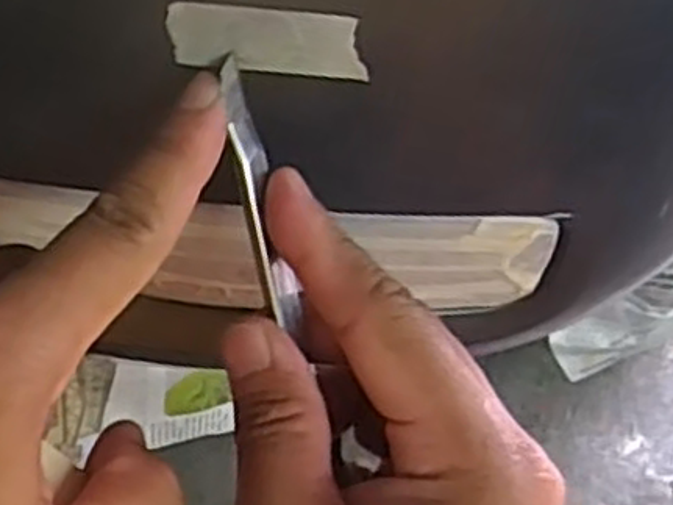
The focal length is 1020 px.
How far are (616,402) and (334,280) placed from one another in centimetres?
95.0

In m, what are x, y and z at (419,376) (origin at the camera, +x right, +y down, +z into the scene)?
(0.018, 0.028, 0.233)

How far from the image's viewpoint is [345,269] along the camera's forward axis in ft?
0.795

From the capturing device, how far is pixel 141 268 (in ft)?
0.738

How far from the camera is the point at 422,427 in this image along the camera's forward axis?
230mm

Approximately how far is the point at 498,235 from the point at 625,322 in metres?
0.531

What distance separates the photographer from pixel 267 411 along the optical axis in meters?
0.251

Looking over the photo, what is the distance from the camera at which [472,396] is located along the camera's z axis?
0.761 ft

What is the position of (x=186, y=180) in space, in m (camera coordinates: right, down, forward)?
(-0.035, -0.017, 0.238)

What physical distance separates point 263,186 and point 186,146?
0.084ft

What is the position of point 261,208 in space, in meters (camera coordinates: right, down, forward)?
(-0.019, -0.011, 0.256)

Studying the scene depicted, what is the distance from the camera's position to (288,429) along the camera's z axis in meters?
0.248

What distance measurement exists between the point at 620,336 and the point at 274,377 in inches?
24.61

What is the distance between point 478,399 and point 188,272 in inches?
5.03

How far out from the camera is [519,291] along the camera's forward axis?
353 mm

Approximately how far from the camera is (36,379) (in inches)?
7.84

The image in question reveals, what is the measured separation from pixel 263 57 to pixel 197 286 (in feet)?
0.338

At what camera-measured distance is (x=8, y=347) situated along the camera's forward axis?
7.71 inches
